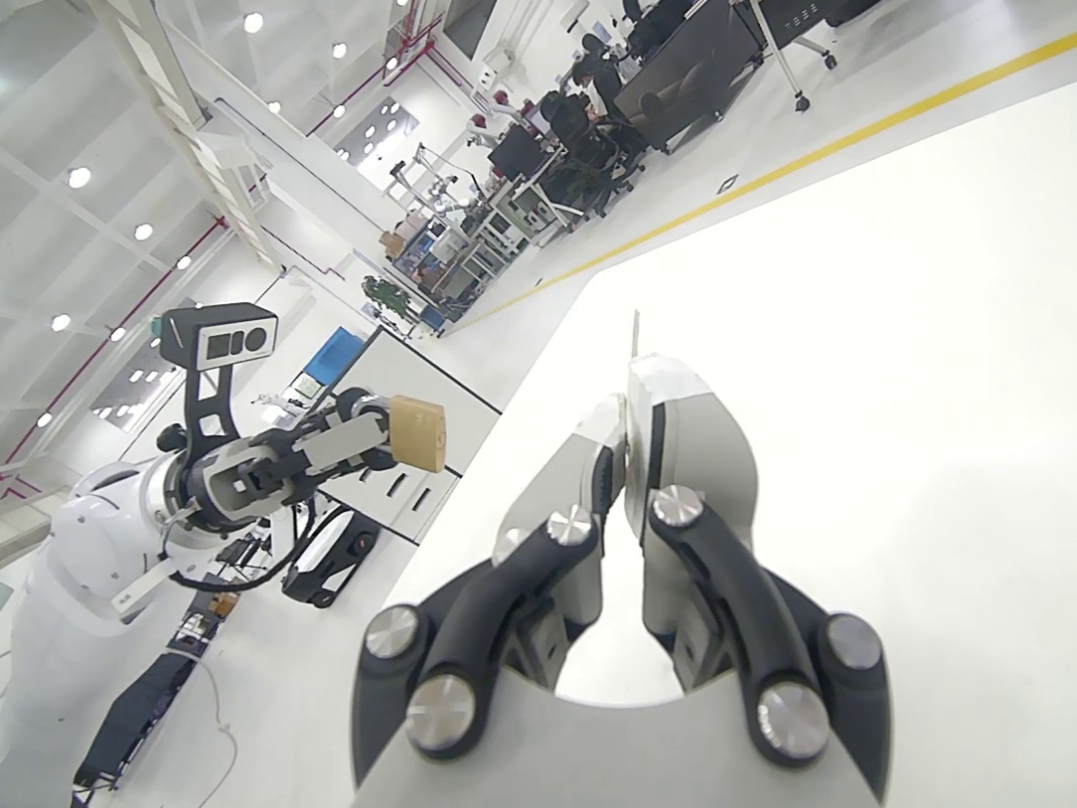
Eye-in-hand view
Any idea how wide the padlock is? Tell me briefly.

3.6 centimeters, roughly.

